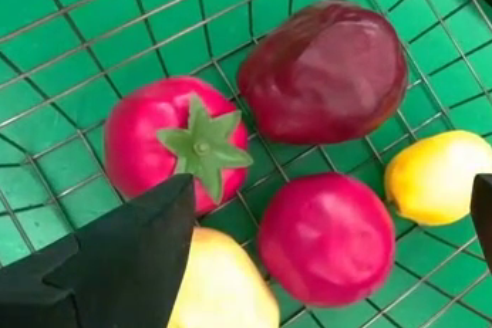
### To shove the red ball toward the middle of the image, which side of it do you press on, right or left?
Right.

### In this photo, which edge of the red tomato at (177, 145) faces toward the red ball: left or right?
Right.

### Consider two statements: the red tomato at (177, 145) is to the right of the dark red fruit at (323, 71), and the red tomato at (177, 145) is to the left of the dark red fruit at (323, 71). Which statement holds, the second claim or the first claim?
The second claim.

